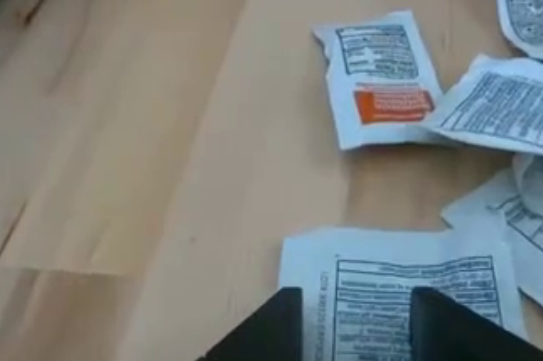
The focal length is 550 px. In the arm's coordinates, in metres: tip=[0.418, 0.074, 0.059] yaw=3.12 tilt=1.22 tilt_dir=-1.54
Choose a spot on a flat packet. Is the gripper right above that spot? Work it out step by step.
Flat packet: at (361, 270)
Where the gripper would land: (361, 322)
Gap right in the picture ≈ 0.001 m
Gap up in the picture ≈ 0.013 m
Picture right, in the arm's axes = (cos(yaw), sin(yaw)) = (cos(3.12), sin(3.12)) = (-1.000, 0.022)
Picture up, in the arm's axes = (-sin(yaw), cos(yaw)) = (-0.022, -1.000)
Move = gap right × picture right + gap up × picture up = 0.001 × (-1.000, 0.022) + 0.013 × (-0.022, -1.000) = (-0.001, -0.013) m
Goal = tip + move = (0.418, 0.074) + (-0.001, -0.013) = (0.417, 0.061) m
Length of the move = √((-0.001)² + (-0.013)²) = 0.013 m
Lined up (within 0.02 m)? 0.013 < 0.02, so yes
